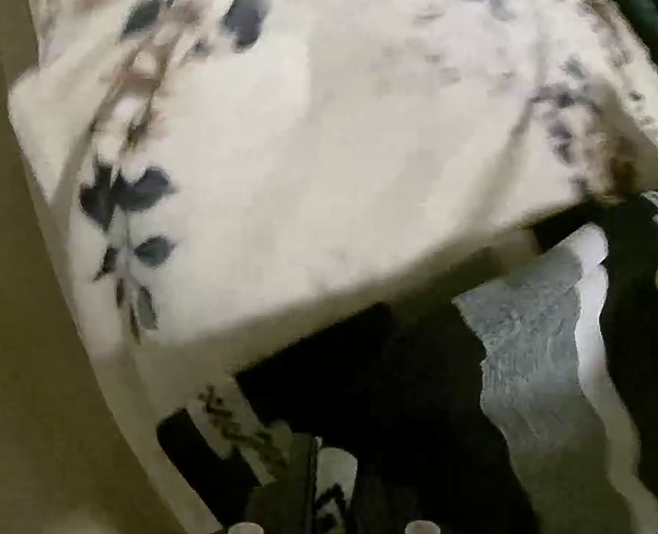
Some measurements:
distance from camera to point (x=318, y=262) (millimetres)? 206 mm
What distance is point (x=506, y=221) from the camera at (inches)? 9.9 in
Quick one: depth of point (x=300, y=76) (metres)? 0.232 m
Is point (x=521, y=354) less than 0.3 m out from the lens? Yes
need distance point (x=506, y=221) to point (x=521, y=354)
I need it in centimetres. 8.8 cm
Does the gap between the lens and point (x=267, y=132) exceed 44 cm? No
